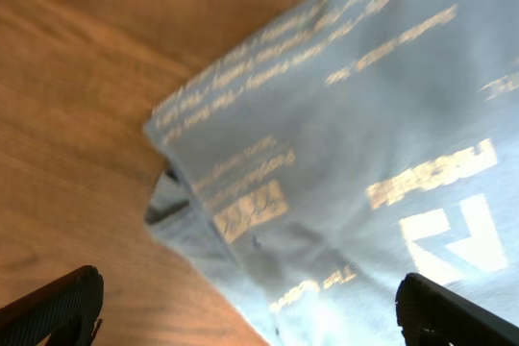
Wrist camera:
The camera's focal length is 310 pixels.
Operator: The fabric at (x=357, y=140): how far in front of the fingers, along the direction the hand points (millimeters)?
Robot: 90
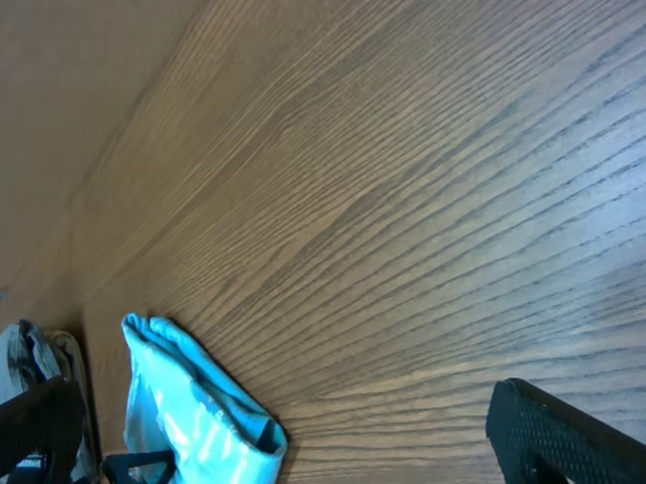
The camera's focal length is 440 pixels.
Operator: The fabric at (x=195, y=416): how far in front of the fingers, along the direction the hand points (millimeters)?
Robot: 221
